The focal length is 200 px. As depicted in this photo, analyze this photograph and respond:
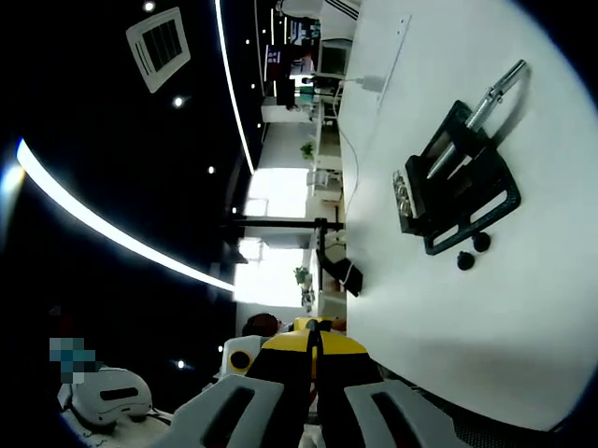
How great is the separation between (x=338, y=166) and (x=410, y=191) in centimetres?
384.7

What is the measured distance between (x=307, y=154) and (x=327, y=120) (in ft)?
2.807

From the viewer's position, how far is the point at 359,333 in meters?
0.496

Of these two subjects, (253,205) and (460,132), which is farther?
(253,205)

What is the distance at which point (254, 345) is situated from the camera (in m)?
0.201

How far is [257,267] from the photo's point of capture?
4.276 meters

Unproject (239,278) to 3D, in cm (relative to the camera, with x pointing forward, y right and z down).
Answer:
(424.0, -158.7, 97.1)

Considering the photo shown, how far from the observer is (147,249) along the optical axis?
137.9 centimetres

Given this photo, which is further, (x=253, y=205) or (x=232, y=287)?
(x=253, y=205)

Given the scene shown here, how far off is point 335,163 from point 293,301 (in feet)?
9.854

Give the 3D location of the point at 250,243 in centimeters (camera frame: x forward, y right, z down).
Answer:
(436.9, -133.2, 16.4)

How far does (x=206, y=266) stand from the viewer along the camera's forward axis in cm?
340.4

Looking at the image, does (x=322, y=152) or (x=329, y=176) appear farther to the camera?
(x=329, y=176)

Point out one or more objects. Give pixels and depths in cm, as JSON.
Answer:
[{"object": "black vise", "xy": [465, 187], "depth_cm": 13.5}]

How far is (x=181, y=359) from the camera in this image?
2.371 m

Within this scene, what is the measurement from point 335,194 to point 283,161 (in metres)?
1.618

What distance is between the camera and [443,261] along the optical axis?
0.651 feet

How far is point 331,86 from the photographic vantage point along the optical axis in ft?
9.040
